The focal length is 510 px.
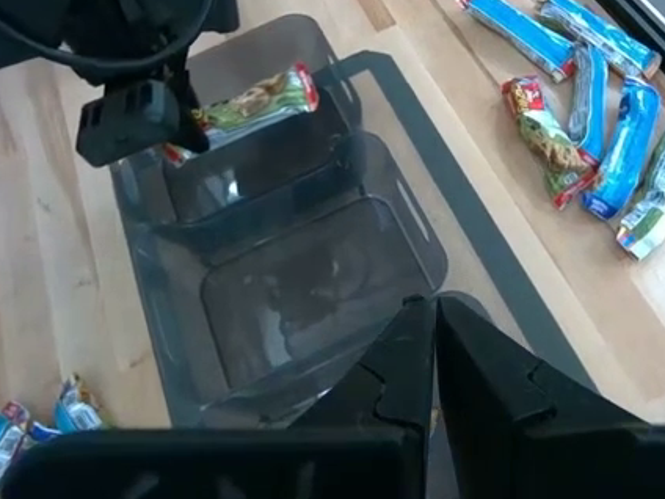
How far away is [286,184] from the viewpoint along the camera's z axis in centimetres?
40.7

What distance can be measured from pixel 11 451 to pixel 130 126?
278 mm

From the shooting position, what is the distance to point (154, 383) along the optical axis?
1.388 ft

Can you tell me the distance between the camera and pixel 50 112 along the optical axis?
1.858ft

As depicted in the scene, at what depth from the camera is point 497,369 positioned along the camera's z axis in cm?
7.1

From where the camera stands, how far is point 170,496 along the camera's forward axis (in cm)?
3.7

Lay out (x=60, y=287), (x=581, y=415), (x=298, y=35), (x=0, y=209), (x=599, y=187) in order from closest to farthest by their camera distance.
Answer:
(x=581, y=415)
(x=599, y=187)
(x=298, y=35)
(x=60, y=287)
(x=0, y=209)

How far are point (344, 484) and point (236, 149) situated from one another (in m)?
0.48

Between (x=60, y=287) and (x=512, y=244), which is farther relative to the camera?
(x=60, y=287)

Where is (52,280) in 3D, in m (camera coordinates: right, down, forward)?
(-0.245, 0.027, 0.483)

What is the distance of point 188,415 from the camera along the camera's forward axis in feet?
1.33

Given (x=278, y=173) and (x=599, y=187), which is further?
(x=278, y=173)

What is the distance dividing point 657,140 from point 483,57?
6.92 inches

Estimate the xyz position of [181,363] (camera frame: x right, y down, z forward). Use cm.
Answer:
(-11.8, 8.9, 42.3)

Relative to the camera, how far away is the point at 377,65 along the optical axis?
1.637 feet

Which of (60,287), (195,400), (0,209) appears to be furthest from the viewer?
(0,209)

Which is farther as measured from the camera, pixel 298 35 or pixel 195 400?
pixel 298 35

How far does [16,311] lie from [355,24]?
41.5cm

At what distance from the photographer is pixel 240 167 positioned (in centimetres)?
48.4

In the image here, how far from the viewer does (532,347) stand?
0.36m

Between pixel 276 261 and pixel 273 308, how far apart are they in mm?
40

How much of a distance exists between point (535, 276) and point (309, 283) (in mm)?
180

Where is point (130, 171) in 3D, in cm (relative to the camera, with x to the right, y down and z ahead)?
(-18.8, -7.4, 50.6)
